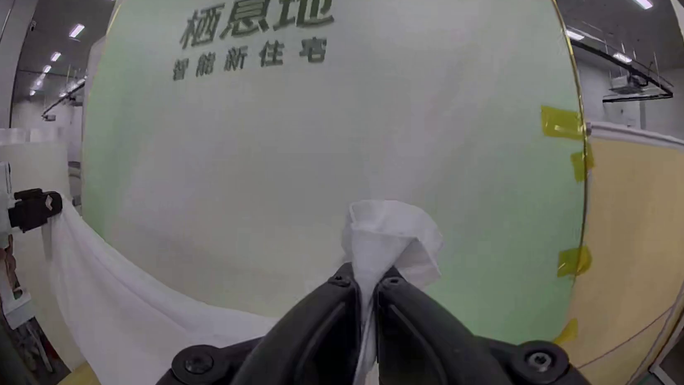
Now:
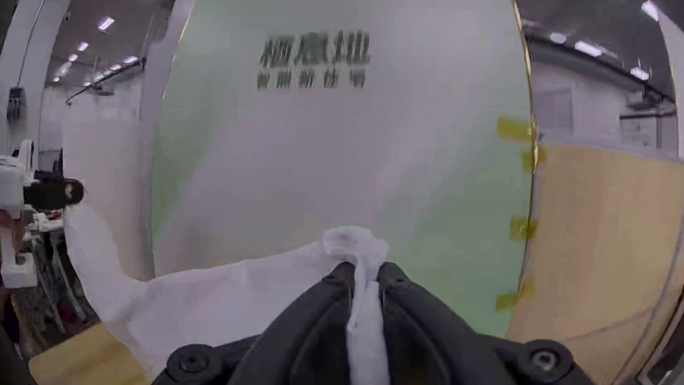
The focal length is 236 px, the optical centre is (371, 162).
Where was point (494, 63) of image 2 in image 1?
[522, 24]
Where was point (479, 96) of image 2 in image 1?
[509, 70]
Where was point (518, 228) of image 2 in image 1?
[567, 263]
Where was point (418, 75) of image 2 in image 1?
[413, 37]
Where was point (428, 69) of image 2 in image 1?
[428, 28]
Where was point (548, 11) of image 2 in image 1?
hidden
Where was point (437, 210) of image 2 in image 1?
[457, 260]
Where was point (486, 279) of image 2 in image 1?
[522, 338]
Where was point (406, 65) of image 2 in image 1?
[392, 24]
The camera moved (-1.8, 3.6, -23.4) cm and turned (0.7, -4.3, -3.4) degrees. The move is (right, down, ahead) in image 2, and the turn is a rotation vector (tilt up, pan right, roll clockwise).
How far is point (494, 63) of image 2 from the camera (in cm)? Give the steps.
In image 1: (522, 24)
Lens distortion: too large to triangulate
Estimated depth ≈ 53.6 cm
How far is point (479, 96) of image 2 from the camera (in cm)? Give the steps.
In image 1: (509, 70)
Lens distortion: too large to triangulate
Estimated depth ≈ 53.3 cm
